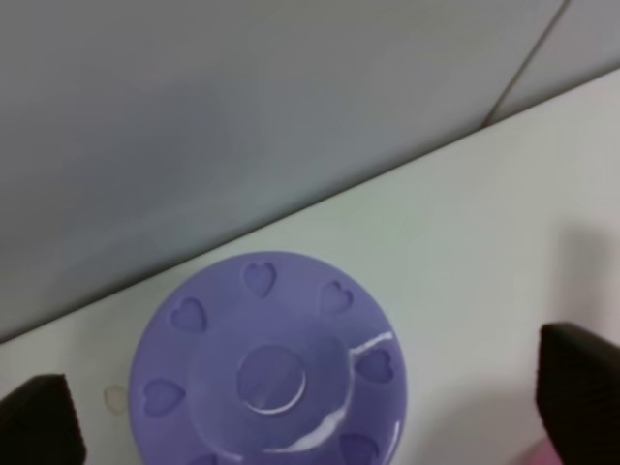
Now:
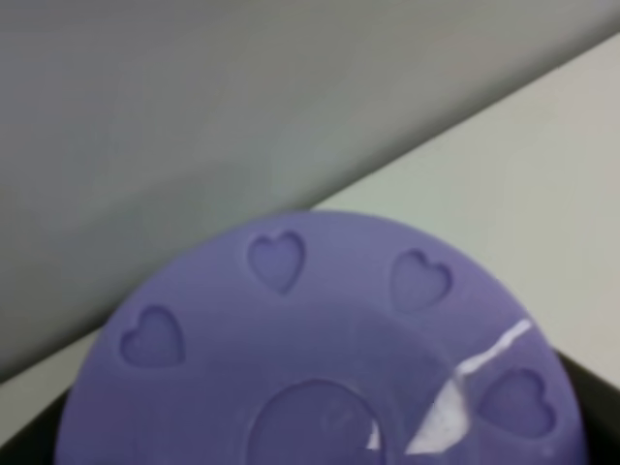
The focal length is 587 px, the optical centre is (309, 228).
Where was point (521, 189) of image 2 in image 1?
[383, 246]
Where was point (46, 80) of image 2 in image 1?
[105, 178]
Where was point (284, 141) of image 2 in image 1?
[235, 199]
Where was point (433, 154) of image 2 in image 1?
[333, 214]
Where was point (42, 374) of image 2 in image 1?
[60, 332]
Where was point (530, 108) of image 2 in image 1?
[400, 191]
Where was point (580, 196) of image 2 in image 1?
[418, 255]
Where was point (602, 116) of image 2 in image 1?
[443, 203]
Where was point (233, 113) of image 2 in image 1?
[206, 186]
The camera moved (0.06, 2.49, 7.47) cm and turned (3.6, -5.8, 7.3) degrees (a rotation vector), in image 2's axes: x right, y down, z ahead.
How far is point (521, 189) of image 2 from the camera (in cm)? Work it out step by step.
Match in image 1: (383, 246)
Lens distortion: small
Corrected for the turn = (383, 246) rotated by (-3.6, 5.8, -7.3) degrees = (449, 270)
Parallax in y = 270 - 189 = 81 px
Pixels from centre = 270 - 228 = 42 px
Depth = (focal length · move down - pixels from centre · move ahead) / parallax = (587 · 2.49 - 42 · 7.47) / 81 = (1461.63 - 313.74) / 81 = 1147.89 / 81 = 14.2 cm
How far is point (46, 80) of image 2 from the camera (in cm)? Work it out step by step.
Match in image 1: (105, 178)
Lens distortion: small
Corrected for the turn = (105, 178) rotated by (-3.6, 5.8, -7.3) degrees = (168, 238)
Parallax in y = 238 - 80 = 158 px
Pixels from centre = 238 - 228 = 10 px
Depth = (focal length · move down - pixels from centre · move ahead) / parallax = (587 · 2.49 - 10 · 7.47) / 158 = (1461.63 - 74.7) / 158 = 1386.93 / 158 = 8.8 cm
